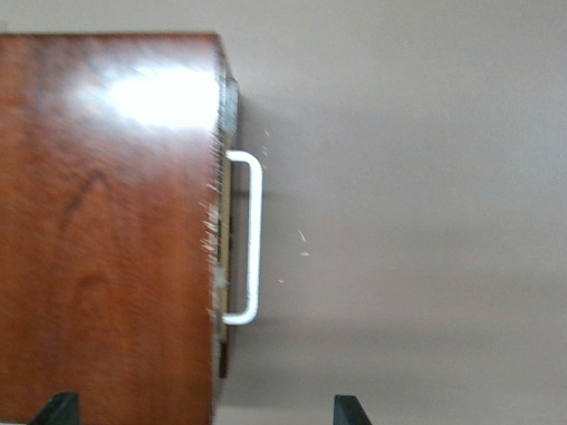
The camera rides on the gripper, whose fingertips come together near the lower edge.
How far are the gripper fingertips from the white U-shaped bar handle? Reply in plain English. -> The white U-shaped bar handle sits 10.3 inches from the gripper's fingertips.
